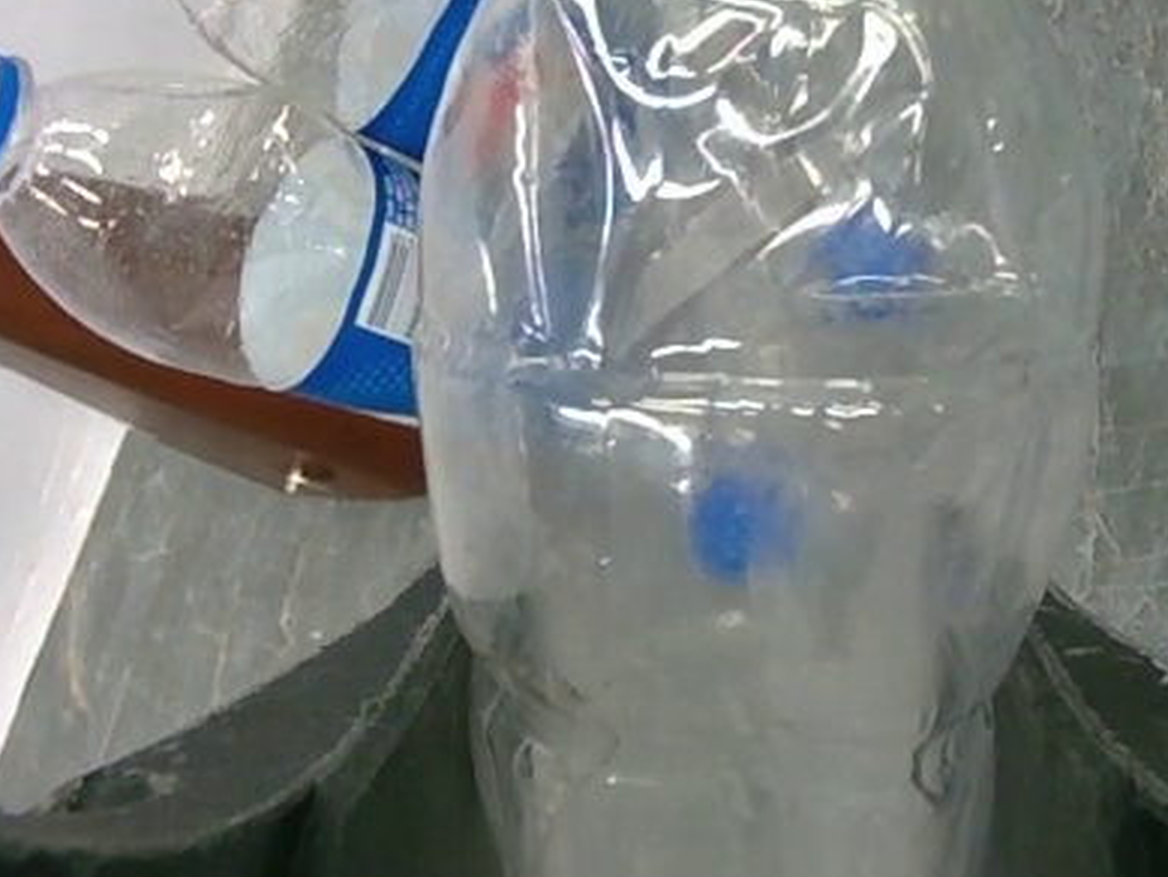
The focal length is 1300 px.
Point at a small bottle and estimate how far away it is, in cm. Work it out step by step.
Location: (199, 217)
Endpoints: (122, 348), (183, 81)
Apparent size = √((183 − 122)² + (348 − 81)²) = 274 px
True size ≈ 5.8 cm
Distance from the camera = focal length × true size ÷ apparent size = 1300 × 5.8 ÷ 274 = 27.5 cm
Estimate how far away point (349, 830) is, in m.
0.072
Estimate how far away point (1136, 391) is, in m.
0.326
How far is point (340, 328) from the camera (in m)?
0.294
